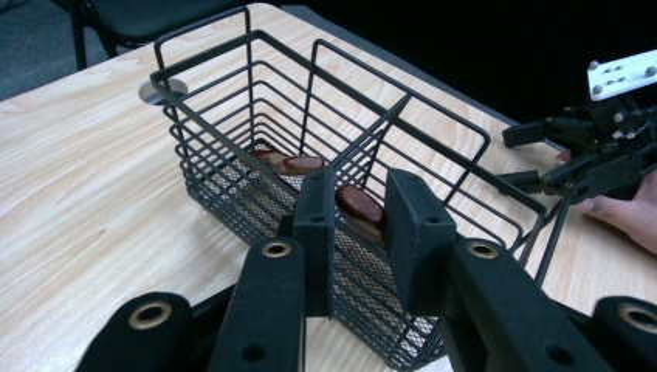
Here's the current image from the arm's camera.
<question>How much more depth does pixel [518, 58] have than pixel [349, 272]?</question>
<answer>0.83 m</answer>
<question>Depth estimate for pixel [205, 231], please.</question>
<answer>0.27 m</answer>
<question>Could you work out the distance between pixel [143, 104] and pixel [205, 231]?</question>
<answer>0.17 m</answer>
